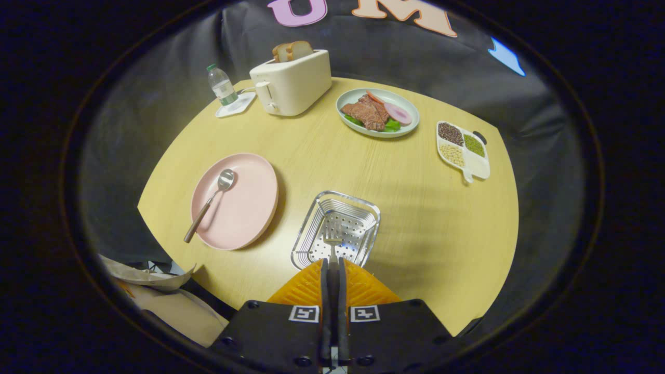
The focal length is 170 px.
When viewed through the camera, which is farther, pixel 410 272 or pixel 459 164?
pixel 459 164

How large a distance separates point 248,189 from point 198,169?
0.675 ft

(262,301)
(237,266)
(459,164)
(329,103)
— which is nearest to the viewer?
(262,301)

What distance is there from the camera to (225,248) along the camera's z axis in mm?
239

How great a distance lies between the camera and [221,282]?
233mm

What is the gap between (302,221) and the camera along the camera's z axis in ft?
0.93

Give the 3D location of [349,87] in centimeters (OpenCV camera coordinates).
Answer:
(4.1, -39.7, 44.8)

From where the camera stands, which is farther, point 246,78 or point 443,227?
point 246,78

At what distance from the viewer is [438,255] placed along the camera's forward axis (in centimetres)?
24.6

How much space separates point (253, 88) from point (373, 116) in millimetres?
512

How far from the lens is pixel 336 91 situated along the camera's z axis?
436 mm

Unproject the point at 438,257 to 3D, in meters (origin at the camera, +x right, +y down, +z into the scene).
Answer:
(0.183, 0.131, 0.245)

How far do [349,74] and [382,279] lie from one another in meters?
0.75

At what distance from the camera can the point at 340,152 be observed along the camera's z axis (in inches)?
13.28

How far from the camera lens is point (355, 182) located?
0.31 metres

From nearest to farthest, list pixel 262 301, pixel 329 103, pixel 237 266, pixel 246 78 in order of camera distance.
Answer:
pixel 262 301, pixel 237 266, pixel 329 103, pixel 246 78

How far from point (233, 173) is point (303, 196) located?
0.17 m

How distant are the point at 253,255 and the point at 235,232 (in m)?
0.06

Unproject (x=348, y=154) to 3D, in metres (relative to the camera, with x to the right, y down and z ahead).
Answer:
(0.024, -0.091, 0.335)

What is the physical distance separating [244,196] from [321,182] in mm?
155

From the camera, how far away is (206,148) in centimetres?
36.4

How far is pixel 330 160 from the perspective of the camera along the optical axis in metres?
0.33

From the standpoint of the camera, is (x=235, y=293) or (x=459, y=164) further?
(x=459, y=164)
